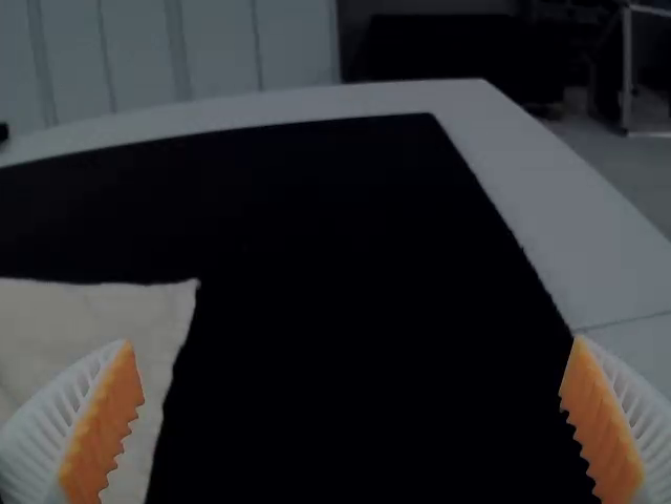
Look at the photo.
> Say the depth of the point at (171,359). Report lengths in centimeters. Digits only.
40.1
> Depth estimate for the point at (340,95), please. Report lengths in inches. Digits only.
40.5
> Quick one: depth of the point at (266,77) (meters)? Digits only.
3.403
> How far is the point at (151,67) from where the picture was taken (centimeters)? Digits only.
329.1
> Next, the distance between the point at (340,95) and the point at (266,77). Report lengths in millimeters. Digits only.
2561
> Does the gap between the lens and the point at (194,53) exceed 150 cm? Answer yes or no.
Yes
